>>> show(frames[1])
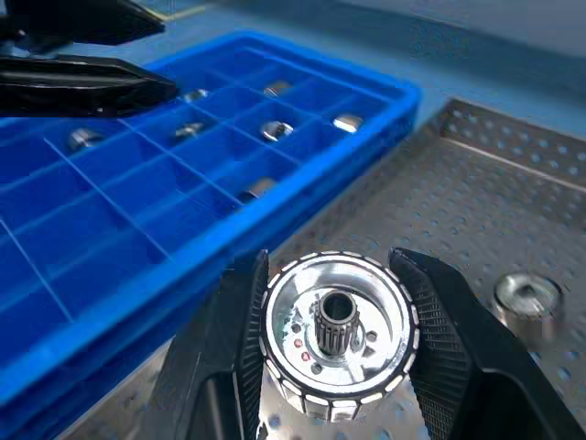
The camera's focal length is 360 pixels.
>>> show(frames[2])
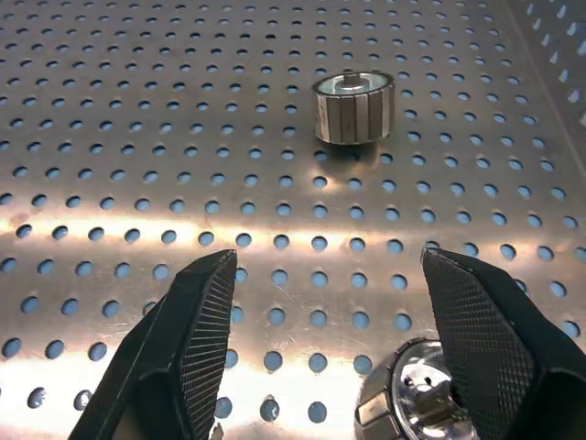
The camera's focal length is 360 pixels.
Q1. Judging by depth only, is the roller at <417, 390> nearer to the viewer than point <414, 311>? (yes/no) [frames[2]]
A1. yes

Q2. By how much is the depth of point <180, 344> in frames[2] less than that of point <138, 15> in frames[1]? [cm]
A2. 12.5 centimeters

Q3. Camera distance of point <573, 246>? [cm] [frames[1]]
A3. about 25.9 centimeters

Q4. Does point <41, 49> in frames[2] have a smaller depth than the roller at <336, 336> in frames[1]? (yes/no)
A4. no

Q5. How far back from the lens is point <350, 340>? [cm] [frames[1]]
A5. about 8.1 centimeters

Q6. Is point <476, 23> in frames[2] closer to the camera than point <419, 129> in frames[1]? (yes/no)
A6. yes

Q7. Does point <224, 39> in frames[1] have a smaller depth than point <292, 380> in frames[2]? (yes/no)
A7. no

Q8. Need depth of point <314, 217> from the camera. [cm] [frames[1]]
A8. about 23.6 centimeters

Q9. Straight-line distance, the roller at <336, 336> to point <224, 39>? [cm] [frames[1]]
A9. about 43.1 centimeters

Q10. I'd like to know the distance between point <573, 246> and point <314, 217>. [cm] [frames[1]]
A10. about 19.3 centimeters

